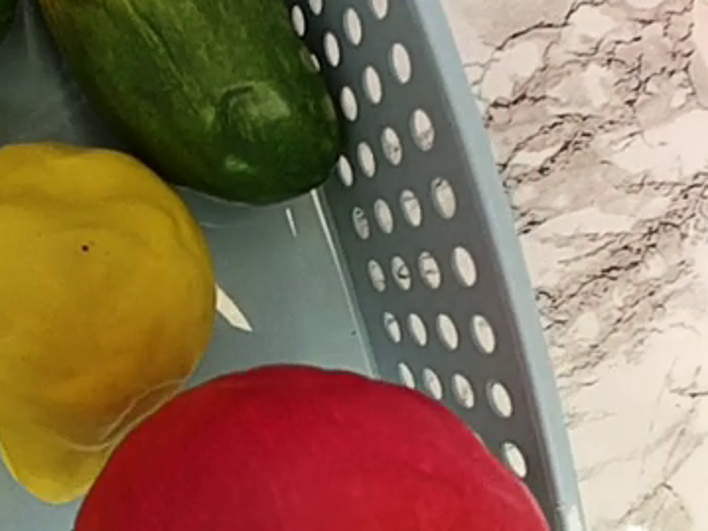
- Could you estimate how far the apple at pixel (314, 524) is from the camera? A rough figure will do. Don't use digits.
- seven centimetres
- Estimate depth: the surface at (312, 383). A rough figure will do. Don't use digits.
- eight centimetres
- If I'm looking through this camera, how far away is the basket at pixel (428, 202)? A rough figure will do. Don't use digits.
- fourteen centimetres
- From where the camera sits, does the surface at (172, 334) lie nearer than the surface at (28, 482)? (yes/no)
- yes
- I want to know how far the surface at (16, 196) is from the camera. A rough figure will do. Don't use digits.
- twelve centimetres
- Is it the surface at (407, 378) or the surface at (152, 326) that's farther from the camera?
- the surface at (407, 378)
